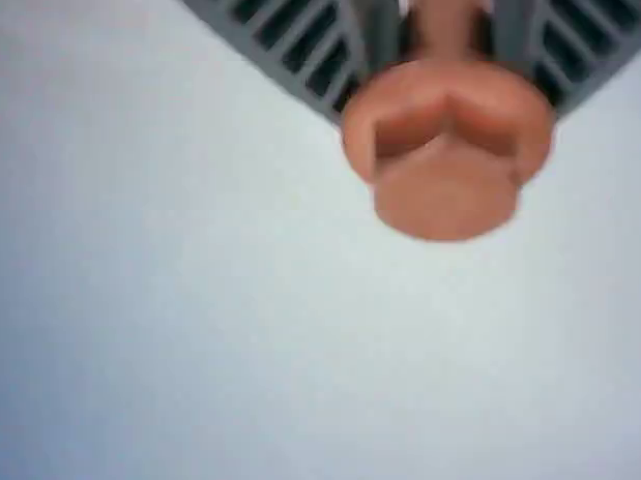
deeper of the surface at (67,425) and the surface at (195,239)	the surface at (67,425)
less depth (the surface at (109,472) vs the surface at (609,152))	the surface at (609,152)
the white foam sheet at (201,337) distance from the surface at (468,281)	0.107 metres
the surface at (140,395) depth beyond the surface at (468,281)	0.027 metres
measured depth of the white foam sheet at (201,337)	0.190 metres
